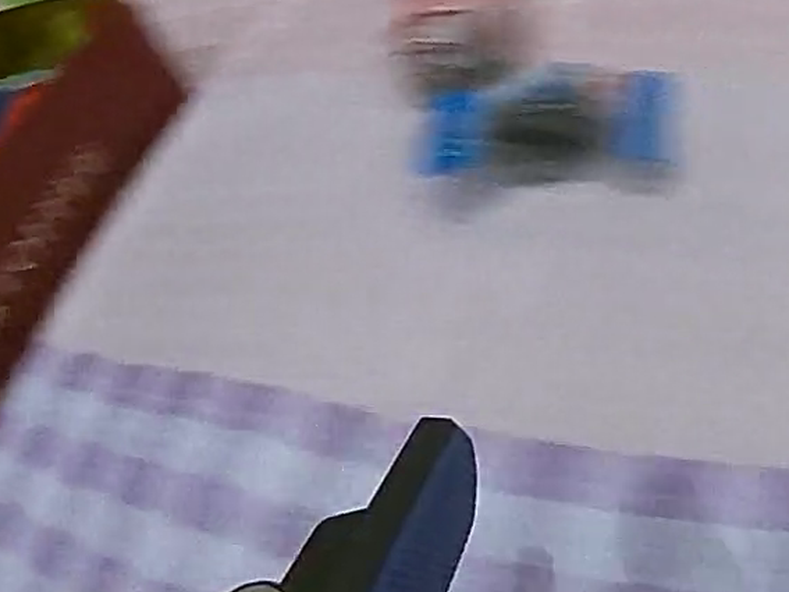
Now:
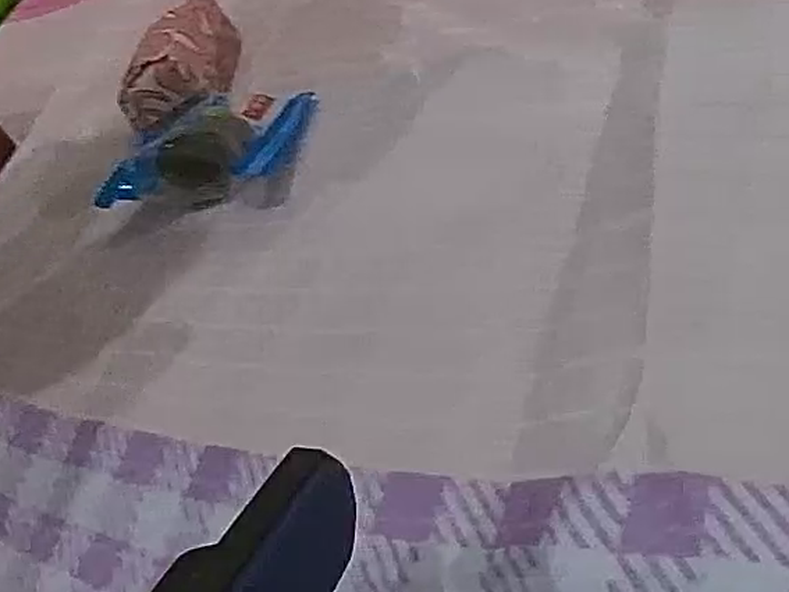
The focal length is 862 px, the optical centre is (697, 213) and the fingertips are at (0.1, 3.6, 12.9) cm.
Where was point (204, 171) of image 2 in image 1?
[560, 144]
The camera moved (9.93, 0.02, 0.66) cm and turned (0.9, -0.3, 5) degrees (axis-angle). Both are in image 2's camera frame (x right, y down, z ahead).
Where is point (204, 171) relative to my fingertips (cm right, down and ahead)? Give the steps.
Same point in image 1: (560, 144)
Lens distortion: too large to triangulate
Depth by eye ≈ 20.6 cm
Right of the camera ≈ -13.4 cm
Down from the camera ≈ -1.1 cm
Offset = (right, down, depth) - fingertips = (-13.4, -1.1, 20.6) - (0.1, 3.6, 12.9) = (-13.5, -4.7, 7.7) cm
Between the fingers? no
